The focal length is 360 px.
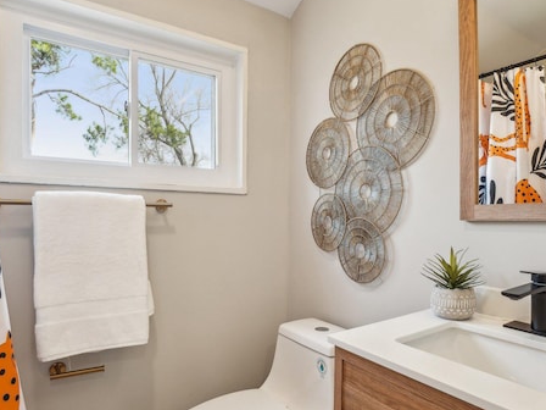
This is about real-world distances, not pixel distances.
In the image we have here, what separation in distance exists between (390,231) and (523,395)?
79 cm

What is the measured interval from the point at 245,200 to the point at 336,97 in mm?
650

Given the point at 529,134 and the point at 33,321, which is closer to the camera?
the point at 529,134

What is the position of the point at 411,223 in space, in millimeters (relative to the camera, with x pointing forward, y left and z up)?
(1253, -496, -68)

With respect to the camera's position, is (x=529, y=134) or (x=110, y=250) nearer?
(x=529, y=134)

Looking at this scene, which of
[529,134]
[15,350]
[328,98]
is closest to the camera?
[529,134]

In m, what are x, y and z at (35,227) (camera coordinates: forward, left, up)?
(1.30, 0.80, -0.08)

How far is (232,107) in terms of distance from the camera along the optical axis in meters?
1.86

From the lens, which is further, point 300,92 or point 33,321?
point 300,92

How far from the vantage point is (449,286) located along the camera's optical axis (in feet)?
3.38

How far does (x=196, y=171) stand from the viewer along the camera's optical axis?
1.79m

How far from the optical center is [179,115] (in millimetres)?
1784

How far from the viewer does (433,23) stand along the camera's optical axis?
1215mm

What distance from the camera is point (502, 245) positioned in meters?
1.00

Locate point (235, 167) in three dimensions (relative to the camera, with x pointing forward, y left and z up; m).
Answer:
(1.84, 0.18, 0.18)

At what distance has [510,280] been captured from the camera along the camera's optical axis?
0.98 m

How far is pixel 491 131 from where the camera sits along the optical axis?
105cm

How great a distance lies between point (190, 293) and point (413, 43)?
1358mm

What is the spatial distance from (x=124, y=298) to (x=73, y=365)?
31 centimetres

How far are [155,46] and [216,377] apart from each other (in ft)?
5.05

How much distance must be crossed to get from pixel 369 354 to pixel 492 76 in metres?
0.88

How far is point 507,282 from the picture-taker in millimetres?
986

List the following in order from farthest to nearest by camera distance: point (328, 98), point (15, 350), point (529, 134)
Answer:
point (328, 98)
point (15, 350)
point (529, 134)
